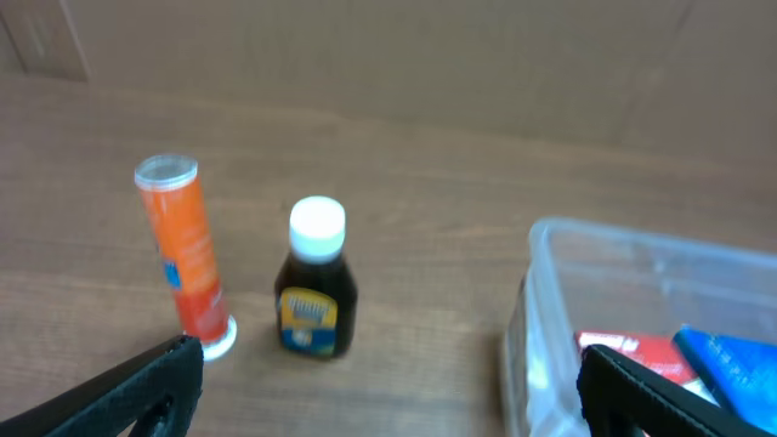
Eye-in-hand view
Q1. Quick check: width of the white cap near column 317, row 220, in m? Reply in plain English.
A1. A grasp on the white cap near column 317, row 220 requires a jaw opening of about 0.029 m.

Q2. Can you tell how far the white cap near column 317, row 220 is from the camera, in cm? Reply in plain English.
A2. From where the picture was taken, the white cap near column 317, row 220 is about 21.1 cm away.

